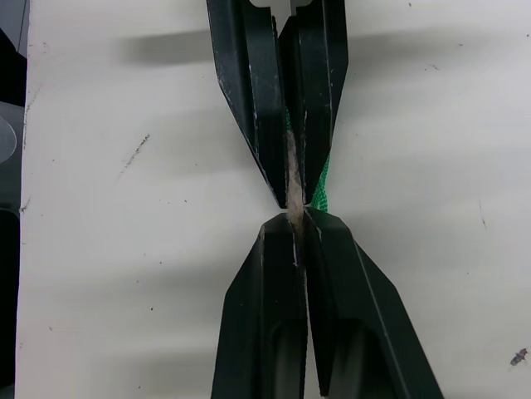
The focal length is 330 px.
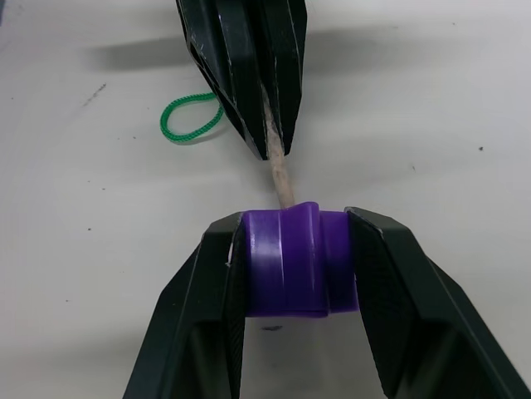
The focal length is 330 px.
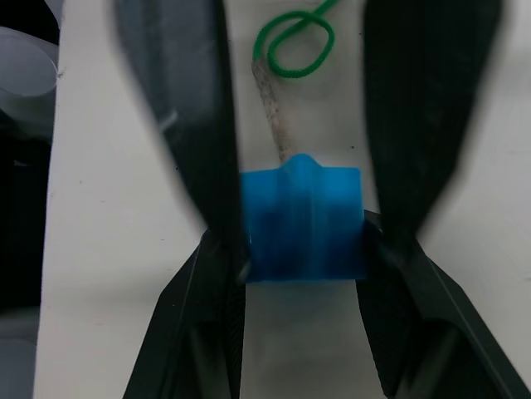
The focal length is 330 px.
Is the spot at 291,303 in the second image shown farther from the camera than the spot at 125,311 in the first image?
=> No
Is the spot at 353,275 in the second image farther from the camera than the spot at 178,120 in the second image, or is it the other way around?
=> The spot at 178,120 in the second image
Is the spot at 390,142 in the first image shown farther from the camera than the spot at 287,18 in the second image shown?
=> Yes
